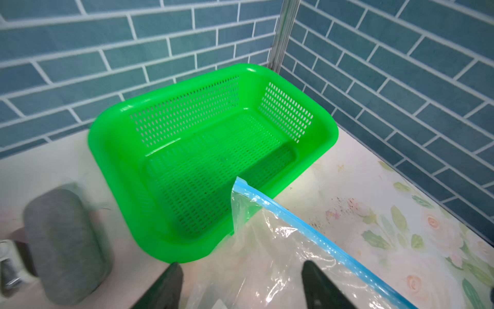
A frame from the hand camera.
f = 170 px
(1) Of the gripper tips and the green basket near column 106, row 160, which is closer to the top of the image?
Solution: The green basket near column 106, row 160
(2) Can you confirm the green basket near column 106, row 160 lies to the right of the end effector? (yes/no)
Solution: No
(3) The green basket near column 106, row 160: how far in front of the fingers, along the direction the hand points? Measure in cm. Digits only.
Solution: 14.5
